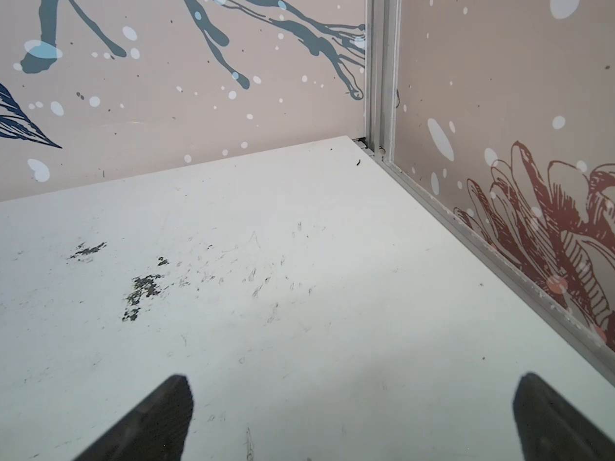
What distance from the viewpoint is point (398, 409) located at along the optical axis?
20.3 cm

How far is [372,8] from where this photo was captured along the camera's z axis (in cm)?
42.7

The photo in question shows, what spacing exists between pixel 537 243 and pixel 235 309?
28.3 centimetres

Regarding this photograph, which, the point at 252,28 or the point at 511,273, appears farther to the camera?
the point at 252,28

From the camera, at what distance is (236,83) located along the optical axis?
458mm

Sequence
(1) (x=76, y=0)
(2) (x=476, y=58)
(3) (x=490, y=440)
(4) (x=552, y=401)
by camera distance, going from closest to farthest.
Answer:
1. (4) (x=552, y=401)
2. (3) (x=490, y=440)
3. (2) (x=476, y=58)
4. (1) (x=76, y=0)

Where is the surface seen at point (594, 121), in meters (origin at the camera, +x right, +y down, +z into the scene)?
(0.211, -0.075, 0.209)

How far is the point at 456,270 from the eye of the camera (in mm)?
281

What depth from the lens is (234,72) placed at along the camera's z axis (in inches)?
17.71

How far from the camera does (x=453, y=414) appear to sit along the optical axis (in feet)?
0.64

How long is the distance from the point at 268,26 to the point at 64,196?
31.8cm

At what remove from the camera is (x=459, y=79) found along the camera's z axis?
33.2 centimetres

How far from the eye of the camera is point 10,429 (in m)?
0.23

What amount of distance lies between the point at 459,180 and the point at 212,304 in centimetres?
30.1

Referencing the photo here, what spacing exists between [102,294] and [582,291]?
0.41 meters

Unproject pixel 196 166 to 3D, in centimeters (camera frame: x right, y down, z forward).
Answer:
(-14.7, -8.4, 47.4)

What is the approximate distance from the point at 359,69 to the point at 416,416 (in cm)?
44.1

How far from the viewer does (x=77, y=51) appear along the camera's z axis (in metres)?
0.40

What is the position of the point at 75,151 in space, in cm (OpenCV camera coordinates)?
(-28.4, -9.6, 45.1)

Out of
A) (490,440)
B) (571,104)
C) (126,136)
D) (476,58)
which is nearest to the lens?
(490,440)

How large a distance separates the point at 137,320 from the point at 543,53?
0.38 m

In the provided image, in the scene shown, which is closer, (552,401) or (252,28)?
(552,401)
